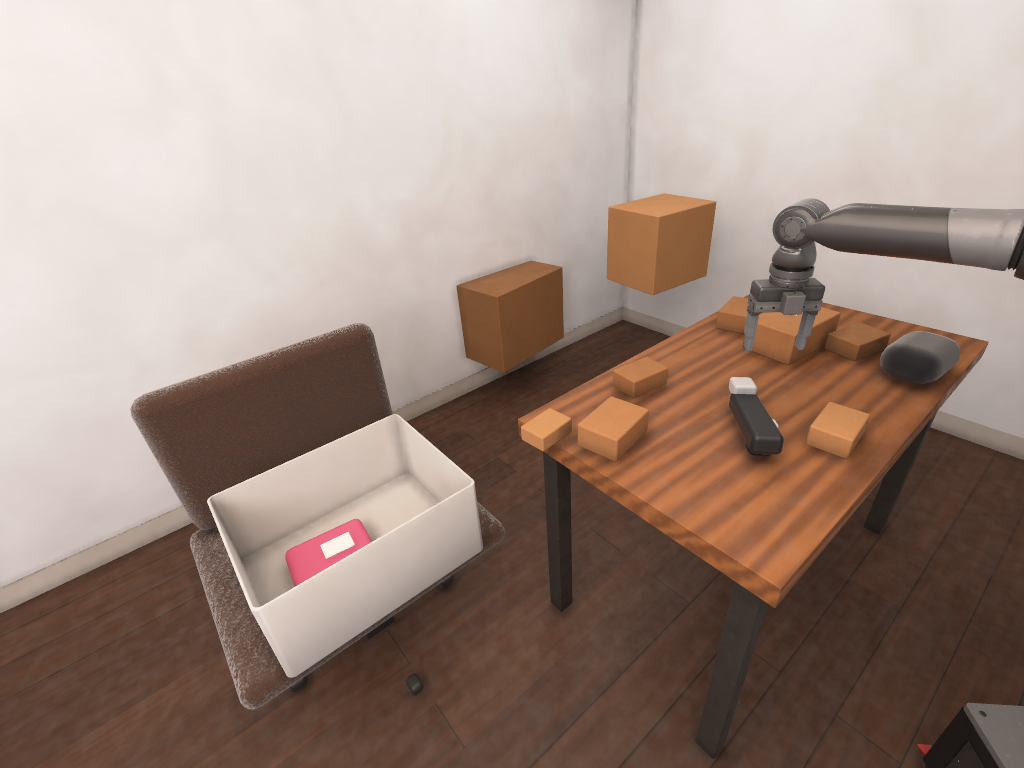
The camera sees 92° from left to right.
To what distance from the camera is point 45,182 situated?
1394mm

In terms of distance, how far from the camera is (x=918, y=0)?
1.71m

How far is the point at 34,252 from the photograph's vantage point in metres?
1.43

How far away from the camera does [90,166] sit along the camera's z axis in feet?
4.72

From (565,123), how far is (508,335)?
43.30 inches

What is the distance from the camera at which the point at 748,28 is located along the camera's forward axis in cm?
213.2

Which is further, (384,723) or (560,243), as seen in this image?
(560,243)

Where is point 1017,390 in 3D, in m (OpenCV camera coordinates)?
(1.930, 0.025, 1.896)

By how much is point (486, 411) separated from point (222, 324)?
4.010ft

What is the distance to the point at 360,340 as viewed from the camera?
138.4 cm

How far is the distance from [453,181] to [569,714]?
2012 millimetres

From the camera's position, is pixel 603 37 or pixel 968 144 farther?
pixel 603 37

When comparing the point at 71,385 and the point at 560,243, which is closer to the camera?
the point at 71,385

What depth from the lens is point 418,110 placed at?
1979 mm

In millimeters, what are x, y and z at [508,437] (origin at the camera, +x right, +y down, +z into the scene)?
(-16, 251, 2326)

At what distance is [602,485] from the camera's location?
1036mm

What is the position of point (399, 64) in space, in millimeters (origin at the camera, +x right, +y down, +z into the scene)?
(-424, -1204, 1871)

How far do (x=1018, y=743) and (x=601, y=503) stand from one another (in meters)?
1.18

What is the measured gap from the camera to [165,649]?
5.041 feet

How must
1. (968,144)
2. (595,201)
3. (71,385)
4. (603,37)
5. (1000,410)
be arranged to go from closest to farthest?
(71,385) → (968,144) → (1000,410) → (603,37) → (595,201)

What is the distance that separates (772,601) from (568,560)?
28.58 inches

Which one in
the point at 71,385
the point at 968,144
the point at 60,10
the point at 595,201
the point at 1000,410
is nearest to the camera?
the point at 60,10

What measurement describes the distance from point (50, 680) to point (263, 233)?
60.44 inches
